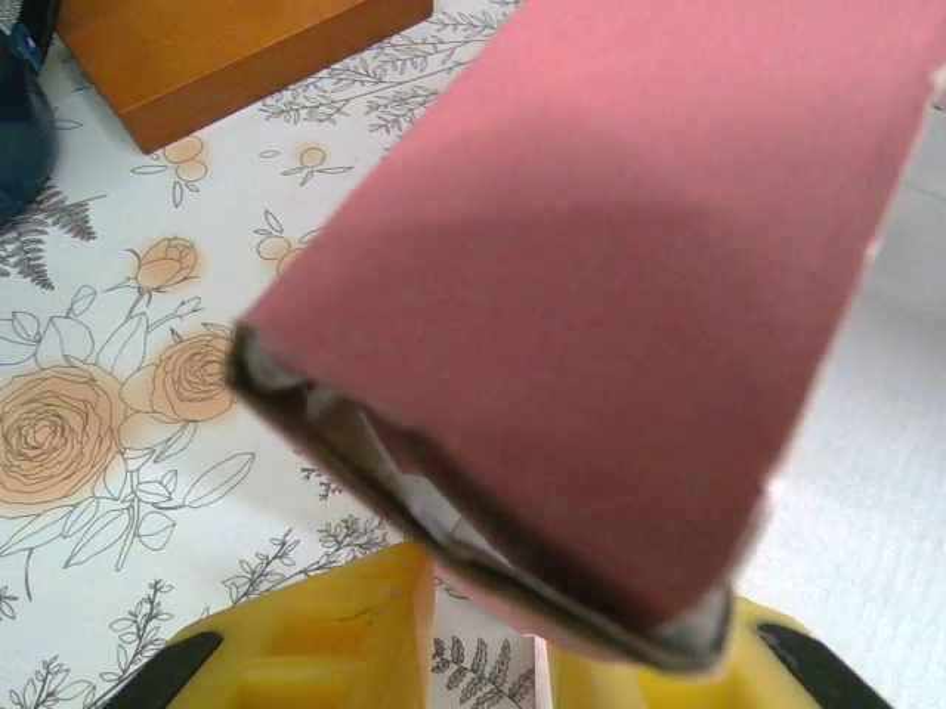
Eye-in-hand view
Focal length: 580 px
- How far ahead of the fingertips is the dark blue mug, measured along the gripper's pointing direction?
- 0.112m
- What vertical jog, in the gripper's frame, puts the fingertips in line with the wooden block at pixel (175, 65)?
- up by 0.076m
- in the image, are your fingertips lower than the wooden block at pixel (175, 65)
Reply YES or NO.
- YES
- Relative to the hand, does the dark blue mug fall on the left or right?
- left
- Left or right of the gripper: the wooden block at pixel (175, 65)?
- left
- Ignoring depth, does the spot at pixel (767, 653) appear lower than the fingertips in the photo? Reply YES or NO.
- YES
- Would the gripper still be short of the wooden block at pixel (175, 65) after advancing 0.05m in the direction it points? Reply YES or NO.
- YES
